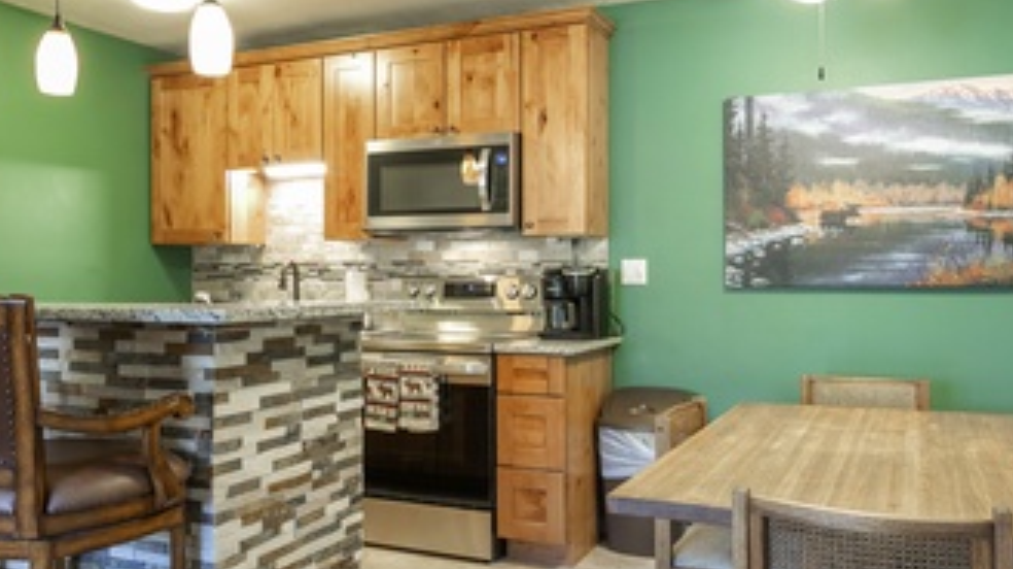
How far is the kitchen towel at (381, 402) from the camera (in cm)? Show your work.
Edge pixels: (382, 363), (382, 432)
Real size ≈ 29.3 cm
Size in pixels = 432 − 363 = 69 px
Focal length ≈ 850 px
Distance = focal length × real size / size in pixels = 850 × 29.3 / 69 = 360.9 cm
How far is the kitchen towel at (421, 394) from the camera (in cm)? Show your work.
Edge pixels: (419, 365), (418, 433)
Real size ≈ 28.5 cm
Size in pixels = √((419 − 418)² + (433 − 365)²) = 68 px
Distance = focal length × real size / size in pixels = 850 × 28.5 / 68 = 356.2 cm
